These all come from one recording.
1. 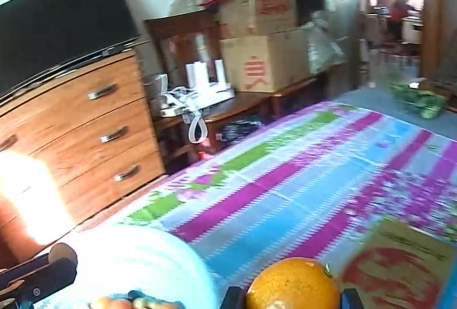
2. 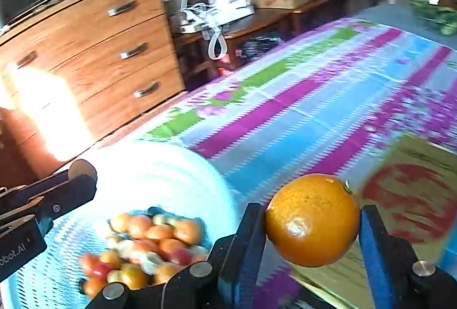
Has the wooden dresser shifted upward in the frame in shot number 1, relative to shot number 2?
no
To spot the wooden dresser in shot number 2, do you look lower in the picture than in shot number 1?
no
